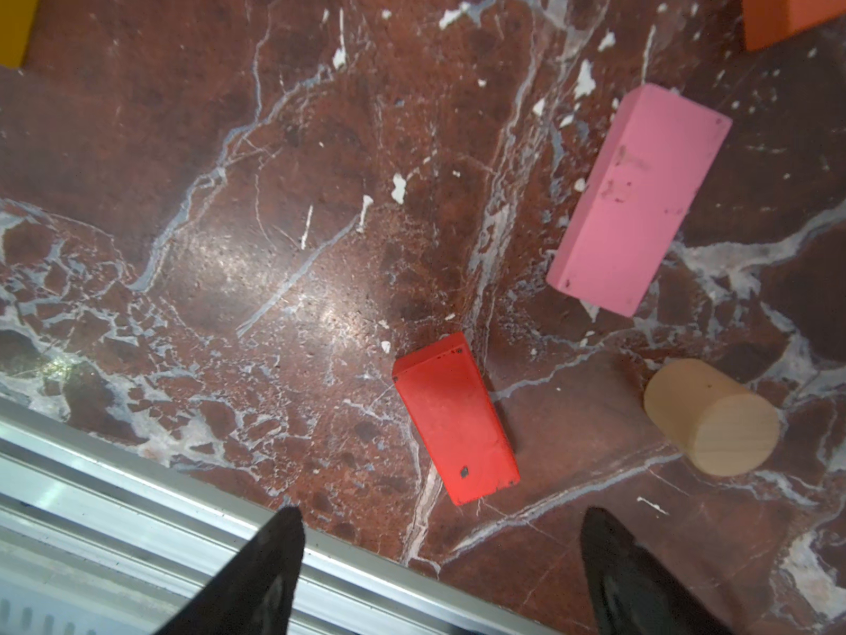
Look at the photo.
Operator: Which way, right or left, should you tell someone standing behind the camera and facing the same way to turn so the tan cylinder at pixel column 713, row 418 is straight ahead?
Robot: right
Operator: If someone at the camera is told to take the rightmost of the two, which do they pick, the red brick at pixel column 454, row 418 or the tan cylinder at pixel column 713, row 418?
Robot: the tan cylinder
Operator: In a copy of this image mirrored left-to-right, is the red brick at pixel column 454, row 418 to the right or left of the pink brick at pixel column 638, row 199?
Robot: right
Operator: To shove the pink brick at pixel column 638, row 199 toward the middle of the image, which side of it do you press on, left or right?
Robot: right
